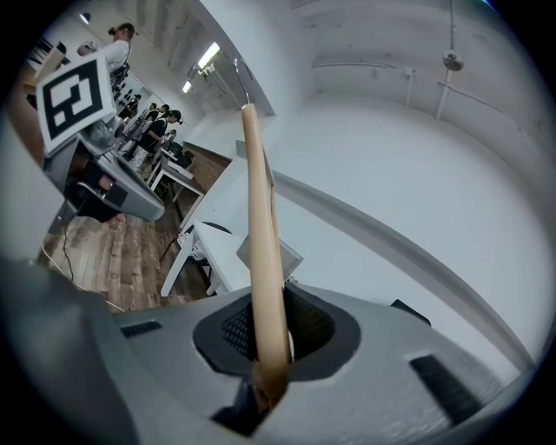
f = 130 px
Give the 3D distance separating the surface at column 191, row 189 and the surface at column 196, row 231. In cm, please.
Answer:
145 cm
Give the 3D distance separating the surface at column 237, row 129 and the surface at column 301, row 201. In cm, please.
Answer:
212 cm
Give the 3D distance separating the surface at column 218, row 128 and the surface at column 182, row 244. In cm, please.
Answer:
322 cm
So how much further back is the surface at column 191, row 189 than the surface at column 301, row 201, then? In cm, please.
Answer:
58 cm
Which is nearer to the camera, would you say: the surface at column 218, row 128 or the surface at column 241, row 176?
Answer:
the surface at column 241, row 176
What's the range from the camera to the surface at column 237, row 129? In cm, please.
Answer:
221 cm
